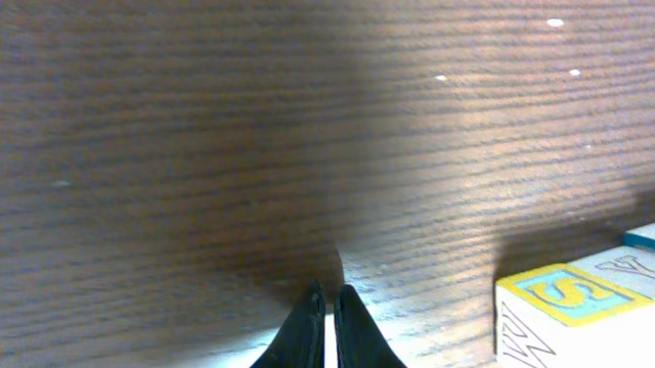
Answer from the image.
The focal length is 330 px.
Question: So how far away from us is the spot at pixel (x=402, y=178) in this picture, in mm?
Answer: 100 millimetres

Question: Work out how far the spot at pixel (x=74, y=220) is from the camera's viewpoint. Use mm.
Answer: 78 millimetres

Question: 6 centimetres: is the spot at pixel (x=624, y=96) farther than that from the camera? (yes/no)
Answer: yes

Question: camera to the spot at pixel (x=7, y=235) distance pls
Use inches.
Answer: 3.0 inches

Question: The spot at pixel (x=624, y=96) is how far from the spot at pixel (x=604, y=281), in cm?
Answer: 6.8 centimetres

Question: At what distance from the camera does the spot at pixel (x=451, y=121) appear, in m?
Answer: 0.102 metres

